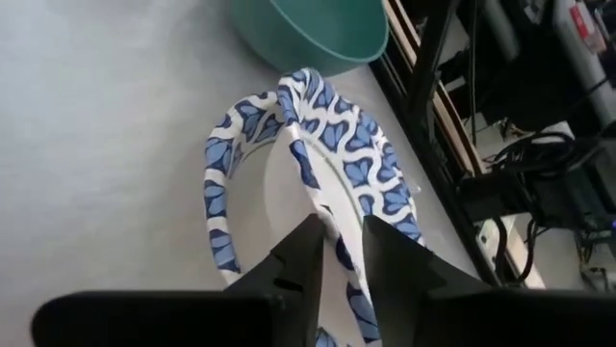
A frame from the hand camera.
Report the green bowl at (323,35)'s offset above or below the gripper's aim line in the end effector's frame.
up 77 mm
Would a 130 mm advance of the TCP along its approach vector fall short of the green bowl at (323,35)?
yes
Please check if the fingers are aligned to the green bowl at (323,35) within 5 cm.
no
